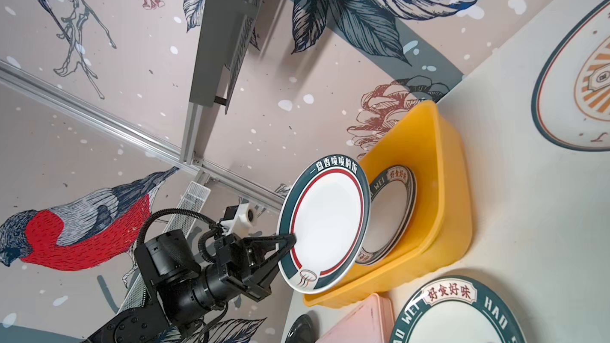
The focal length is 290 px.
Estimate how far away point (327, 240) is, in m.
0.387
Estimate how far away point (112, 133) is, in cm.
78.9
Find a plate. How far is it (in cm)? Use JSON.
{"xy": [326, 204], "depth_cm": 41.1}
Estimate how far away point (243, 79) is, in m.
0.629
